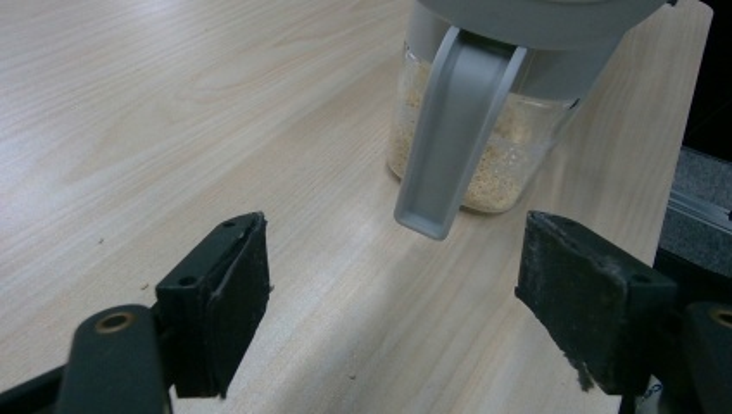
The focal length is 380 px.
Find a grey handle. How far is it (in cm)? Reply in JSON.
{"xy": [477, 64], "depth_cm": 10.6}
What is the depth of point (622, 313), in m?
0.064
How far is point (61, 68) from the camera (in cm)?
22.3
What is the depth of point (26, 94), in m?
0.204
